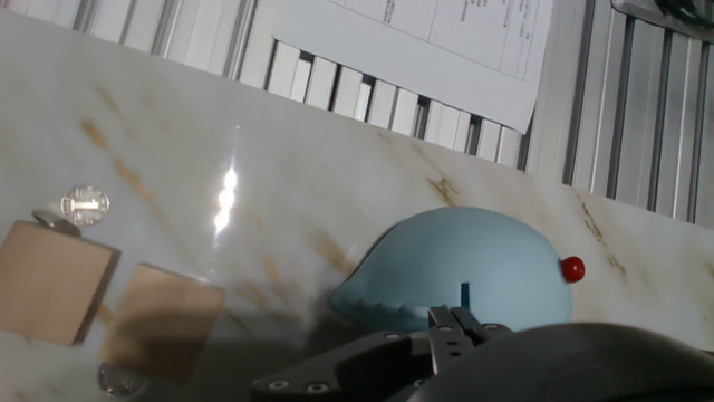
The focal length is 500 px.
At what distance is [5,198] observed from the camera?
0.284m

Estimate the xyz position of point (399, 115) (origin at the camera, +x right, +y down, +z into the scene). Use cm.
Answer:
(2.6, -6.4, 37.0)

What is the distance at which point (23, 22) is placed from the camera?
29.6 cm

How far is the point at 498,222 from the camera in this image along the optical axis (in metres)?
0.284

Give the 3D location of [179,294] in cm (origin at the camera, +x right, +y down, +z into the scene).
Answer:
(-9.6, 4.7, 26.4)

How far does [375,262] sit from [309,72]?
14.2cm

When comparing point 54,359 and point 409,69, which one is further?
point 409,69

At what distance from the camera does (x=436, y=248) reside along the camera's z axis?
278 mm

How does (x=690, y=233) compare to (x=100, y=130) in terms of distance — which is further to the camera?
(x=690, y=233)

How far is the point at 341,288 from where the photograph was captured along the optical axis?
1.093 ft

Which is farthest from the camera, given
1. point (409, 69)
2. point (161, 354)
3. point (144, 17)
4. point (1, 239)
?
point (409, 69)

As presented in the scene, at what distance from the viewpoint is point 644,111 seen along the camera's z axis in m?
0.445

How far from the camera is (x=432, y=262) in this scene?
274 millimetres

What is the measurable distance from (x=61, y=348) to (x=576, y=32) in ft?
1.449

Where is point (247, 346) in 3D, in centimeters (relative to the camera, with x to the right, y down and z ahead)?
(-7.4, 9.0, 31.9)

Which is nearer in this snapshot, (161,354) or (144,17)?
(161,354)

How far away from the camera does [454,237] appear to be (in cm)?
27.8

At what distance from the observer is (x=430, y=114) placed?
1.241ft

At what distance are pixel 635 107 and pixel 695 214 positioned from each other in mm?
111

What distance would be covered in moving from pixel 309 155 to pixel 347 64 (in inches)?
2.89

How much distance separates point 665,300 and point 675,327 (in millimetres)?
25

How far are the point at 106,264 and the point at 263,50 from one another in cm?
17.1

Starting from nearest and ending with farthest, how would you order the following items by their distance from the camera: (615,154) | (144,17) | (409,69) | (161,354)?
(161,354)
(144,17)
(409,69)
(615,154)
